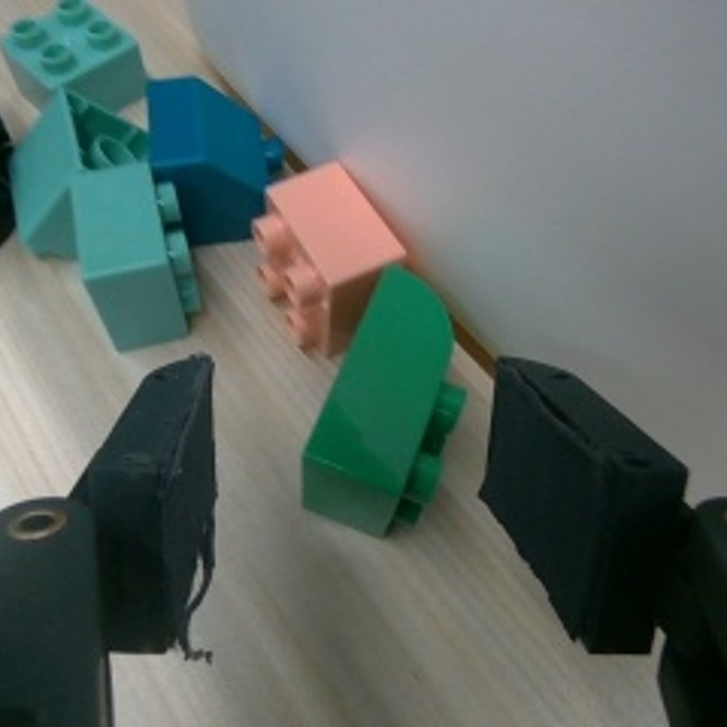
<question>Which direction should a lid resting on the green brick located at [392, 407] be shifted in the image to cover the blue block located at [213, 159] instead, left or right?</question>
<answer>left</answer>
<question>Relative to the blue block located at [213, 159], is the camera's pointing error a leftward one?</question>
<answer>no</answer>
